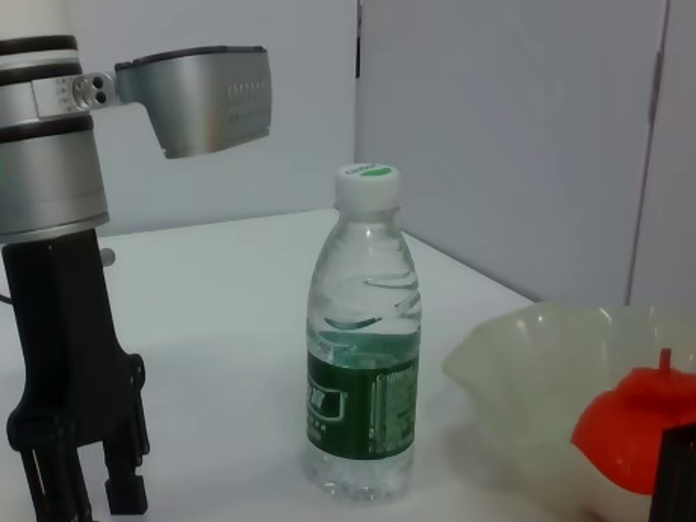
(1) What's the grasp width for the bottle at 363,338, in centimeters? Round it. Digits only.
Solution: 6
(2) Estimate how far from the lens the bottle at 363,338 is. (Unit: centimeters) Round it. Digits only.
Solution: 46
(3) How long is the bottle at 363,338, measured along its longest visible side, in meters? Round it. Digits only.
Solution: 0.18
